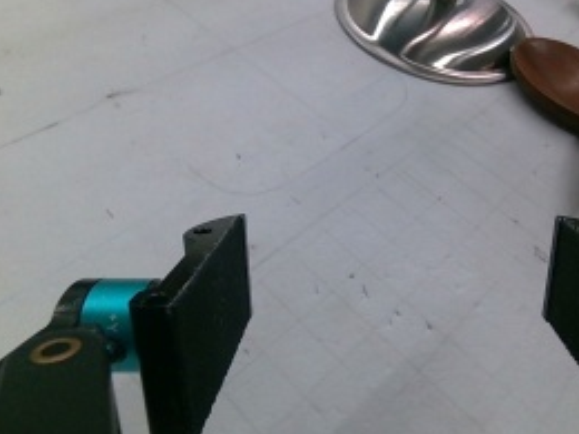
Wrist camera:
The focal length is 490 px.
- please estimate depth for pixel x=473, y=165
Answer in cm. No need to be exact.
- 26 cm
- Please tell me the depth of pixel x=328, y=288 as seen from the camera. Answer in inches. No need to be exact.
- 8 in
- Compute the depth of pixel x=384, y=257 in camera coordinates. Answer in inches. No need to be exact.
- 9 in
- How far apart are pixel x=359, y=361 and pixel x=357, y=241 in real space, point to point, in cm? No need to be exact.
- 6 cm
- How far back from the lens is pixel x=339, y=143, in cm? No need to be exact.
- 26 cm
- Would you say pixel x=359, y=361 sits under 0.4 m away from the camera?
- Yes
